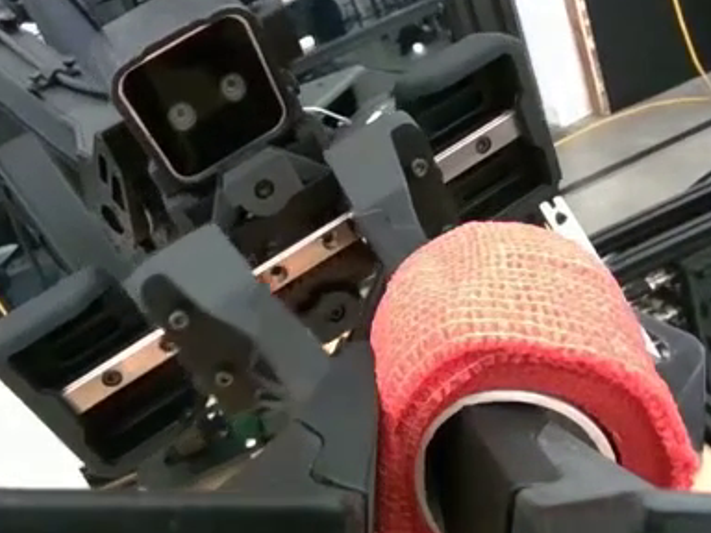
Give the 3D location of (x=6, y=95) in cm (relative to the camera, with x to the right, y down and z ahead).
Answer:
(-22.3, -10.9, 37.3)

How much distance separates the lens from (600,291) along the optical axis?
0.331 feet

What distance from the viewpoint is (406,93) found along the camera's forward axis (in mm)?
202

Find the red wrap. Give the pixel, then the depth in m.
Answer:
(386, 389), 0.089 m

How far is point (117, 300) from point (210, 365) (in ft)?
0.125

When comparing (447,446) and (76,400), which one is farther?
(76,400)

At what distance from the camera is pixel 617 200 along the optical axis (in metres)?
2.463

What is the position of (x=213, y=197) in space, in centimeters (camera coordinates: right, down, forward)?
(-4.8, -2.3, 20.0)

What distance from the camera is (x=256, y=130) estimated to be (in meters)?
0.197

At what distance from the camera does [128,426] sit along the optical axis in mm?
188

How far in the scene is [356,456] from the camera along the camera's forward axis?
6.6 centimetres

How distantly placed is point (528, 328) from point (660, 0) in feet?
11.872

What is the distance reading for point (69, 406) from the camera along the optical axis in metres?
0.182

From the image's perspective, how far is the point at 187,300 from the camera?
16.6 centimetres

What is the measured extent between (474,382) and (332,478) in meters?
0.030

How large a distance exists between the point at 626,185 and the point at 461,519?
9.016ft

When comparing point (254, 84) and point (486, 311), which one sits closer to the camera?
point (486, 311)

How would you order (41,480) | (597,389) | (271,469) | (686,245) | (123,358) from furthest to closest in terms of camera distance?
(686,245) → (41,480) → (123,358) → (597,389) → (271,469)
